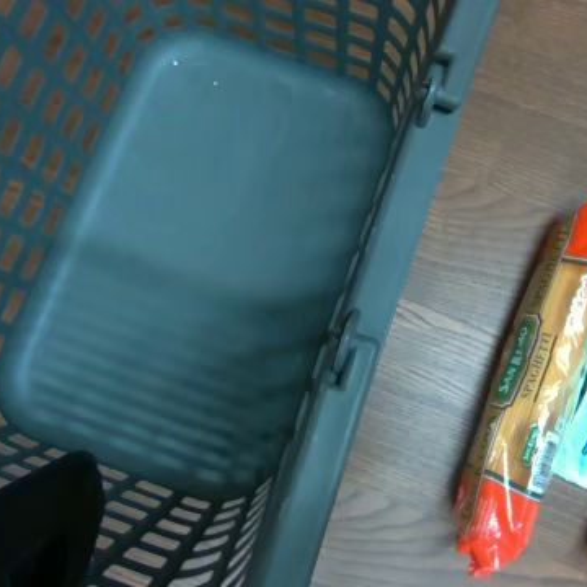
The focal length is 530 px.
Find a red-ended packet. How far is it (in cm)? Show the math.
Position in the image: (553, 333)
Edges: (500, 365), (577, 392)
Span in the image = √((577 − 500)² + (392 − 365)²) = 82 px
Real span ≈ 6.2 cm
Distance from the camera = focal length × real span / span in the image = 530 × 6.2 / 82 = 40.1 cm
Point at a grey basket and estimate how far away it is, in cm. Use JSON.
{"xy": [147, 328], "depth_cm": 42.2}
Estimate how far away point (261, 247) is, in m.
0.436
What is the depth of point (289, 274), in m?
0.434
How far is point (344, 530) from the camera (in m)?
0.431
